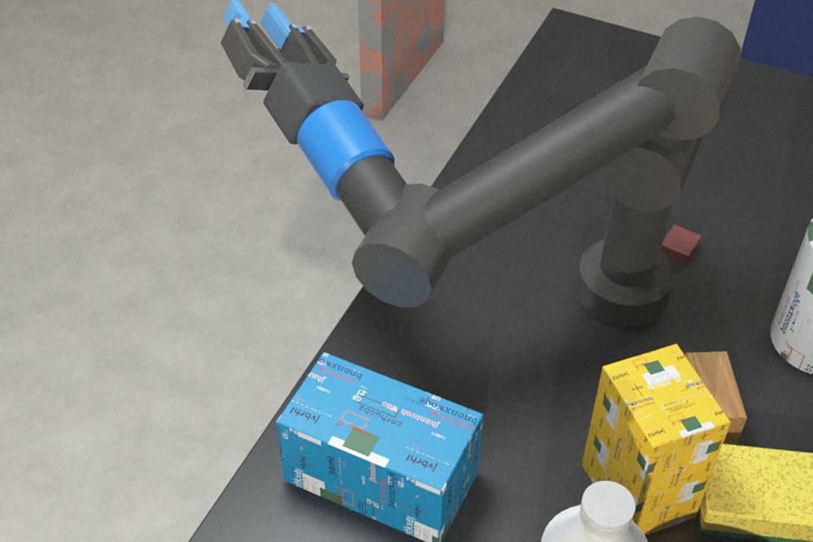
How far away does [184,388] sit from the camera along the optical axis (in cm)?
175.9

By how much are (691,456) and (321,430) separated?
10.14 inches

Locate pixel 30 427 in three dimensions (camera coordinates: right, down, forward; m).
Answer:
(-0.568, 0.236, 1.708)

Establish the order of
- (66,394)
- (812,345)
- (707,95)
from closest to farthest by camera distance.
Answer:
(707,95) < (812,345) < (66,394)

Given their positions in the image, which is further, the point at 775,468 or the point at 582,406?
the point at 582,406

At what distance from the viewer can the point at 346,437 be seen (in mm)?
802

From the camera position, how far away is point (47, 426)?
1709mm

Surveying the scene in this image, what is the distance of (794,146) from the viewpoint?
1.138 m

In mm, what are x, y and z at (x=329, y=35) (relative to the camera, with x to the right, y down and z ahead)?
(-162, -496, 2391)

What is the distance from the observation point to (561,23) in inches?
50.38

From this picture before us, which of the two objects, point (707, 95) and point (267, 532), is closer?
point (707, 95)

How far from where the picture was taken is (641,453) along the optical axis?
764mm

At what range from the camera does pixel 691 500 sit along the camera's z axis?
82.4 cm

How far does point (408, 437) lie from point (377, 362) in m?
0.153

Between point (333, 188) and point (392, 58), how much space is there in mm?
1331

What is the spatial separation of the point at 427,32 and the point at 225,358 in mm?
839

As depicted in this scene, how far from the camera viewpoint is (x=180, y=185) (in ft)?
6.799
